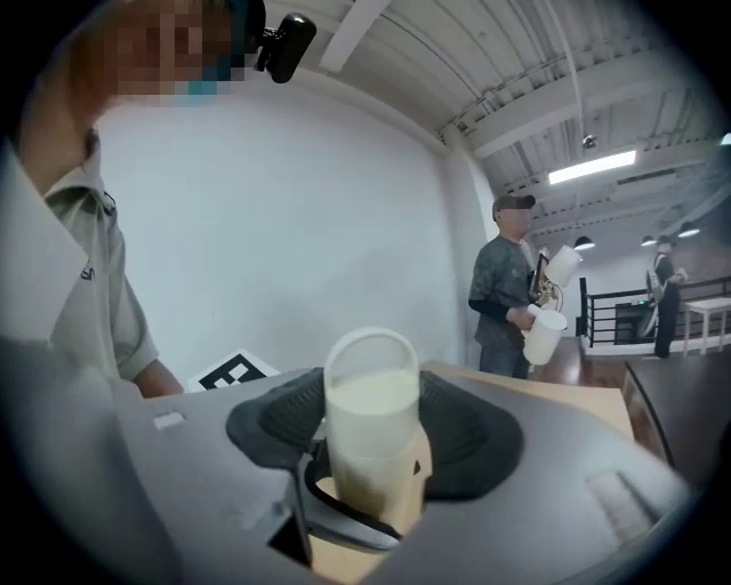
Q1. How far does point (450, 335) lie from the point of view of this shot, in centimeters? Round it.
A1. Roughly 115 centimeters.

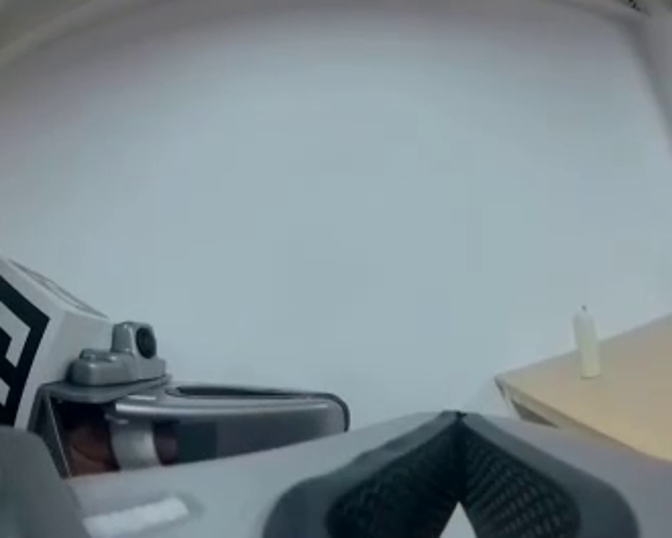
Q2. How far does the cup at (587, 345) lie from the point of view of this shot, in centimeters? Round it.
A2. Roughly 61 centimeters.

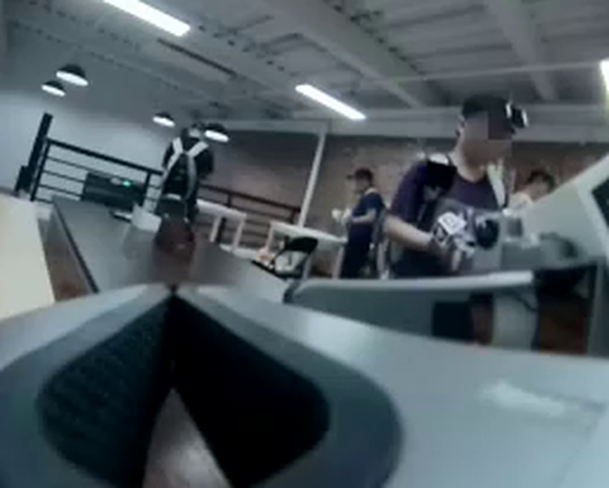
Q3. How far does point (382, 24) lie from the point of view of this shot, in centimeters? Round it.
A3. Roughly 313 centimeters.

